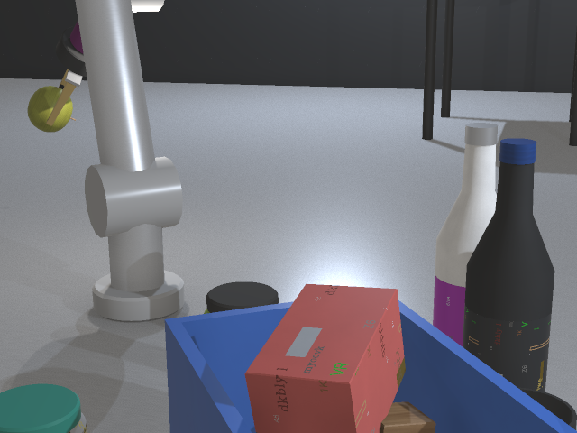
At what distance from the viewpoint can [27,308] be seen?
119.8 centimetres

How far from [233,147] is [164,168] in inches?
45.61

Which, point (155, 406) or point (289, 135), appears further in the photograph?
point (289, 135)

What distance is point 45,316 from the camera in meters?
1.169

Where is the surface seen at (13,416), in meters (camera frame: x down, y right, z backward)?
(0.152, -0.210, -0.654)

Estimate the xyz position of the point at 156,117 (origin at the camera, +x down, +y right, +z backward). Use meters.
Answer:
(-0.319, -0.427, -2.790)

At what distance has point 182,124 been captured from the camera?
2.666 metres

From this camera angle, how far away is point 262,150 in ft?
7.412

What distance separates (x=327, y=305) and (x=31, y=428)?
0.238m

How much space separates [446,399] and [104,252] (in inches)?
34.90

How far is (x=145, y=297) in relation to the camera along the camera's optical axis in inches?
44.89

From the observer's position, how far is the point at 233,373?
28.99 inches

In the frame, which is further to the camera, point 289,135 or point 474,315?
point 289,135

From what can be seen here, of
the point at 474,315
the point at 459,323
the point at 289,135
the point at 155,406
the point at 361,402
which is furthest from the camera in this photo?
the point at 289,135

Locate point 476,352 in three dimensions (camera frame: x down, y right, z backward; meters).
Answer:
(0.122, 0.168, -0.784)

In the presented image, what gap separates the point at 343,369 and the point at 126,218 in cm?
61.5

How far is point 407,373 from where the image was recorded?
72.6 centimetres

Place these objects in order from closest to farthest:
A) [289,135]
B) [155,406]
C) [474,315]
[474,315]
[155,406]
[289,135]

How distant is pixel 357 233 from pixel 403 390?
2.647 ft

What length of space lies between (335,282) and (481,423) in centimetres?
67.3

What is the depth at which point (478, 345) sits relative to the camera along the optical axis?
0.780 m

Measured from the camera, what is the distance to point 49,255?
142.3 cm

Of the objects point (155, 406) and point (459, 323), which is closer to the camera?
point (459, 323)
